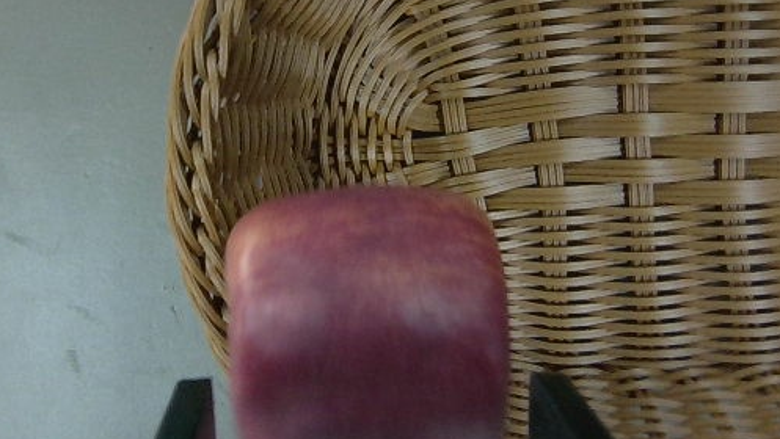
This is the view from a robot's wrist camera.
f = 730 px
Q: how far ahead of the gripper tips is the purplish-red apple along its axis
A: 17 mm
